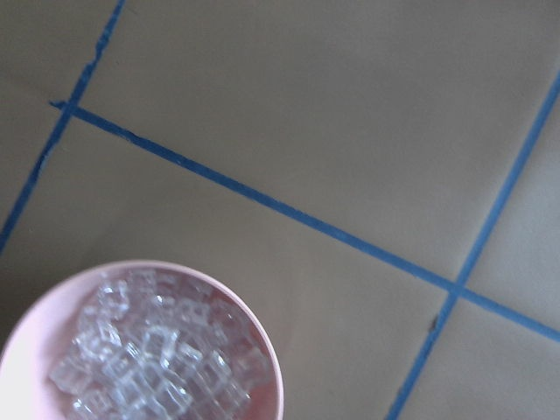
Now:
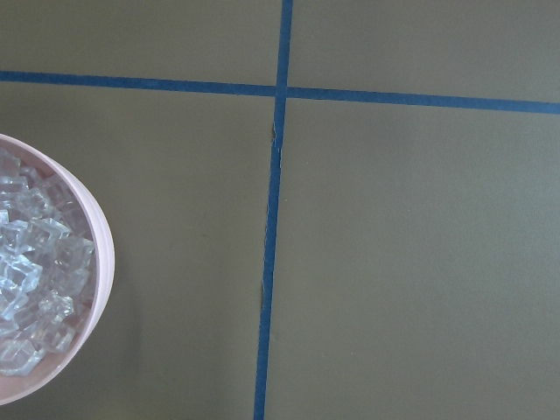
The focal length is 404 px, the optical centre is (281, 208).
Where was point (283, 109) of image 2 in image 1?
[451, 306]
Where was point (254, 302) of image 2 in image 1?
out of view
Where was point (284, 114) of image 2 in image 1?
[451, 311]
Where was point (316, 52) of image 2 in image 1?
[502, 266]
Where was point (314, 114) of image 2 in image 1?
[478, 321]
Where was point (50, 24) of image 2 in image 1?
[266, 140]
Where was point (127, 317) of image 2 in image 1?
out of view
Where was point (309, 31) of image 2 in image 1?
[503, 244]
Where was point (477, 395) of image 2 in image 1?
out of view
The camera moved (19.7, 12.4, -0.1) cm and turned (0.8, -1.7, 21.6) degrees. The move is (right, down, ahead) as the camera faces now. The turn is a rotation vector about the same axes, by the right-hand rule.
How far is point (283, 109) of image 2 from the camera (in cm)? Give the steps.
In image 1: (451, 306)
Lens distortion: small
With the camera's turn undone = (451, 306) rotated by (-0.8, 1.7, -21.6) degrees = (491, 240)
Shift in x = 491 - 283 = 208 px
Pixels from centre = 491 - 281 = 210 px
Depth = (focal length · move right - pixels from centre · move ahead) / shift = (404 · 19.7 - 210 · (-0.1)) / 208 = (7958.8 - (-21)) / 208 = 7979.8 / 208 = 38.4 cm
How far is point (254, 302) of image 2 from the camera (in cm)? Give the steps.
In image 1: out of view, so can't triangulate
Depth by eye ≈ 38.4 cm
